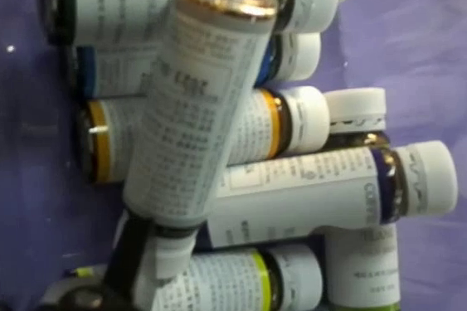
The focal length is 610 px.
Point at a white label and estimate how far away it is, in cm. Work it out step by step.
Position in the image: (286, 196)
Edges: (285, 158), (296, 237)
Apparent size = √((296 - 285)² + (237 - 158)²) = 80 px
Actual size ≈ 2.3 cm
Distance = focal length × actual size / apparent size = 610 × 2.3 / 80 = 17.5 cm
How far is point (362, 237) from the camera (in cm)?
17.8
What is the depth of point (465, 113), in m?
0.24
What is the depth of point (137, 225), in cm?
14.6
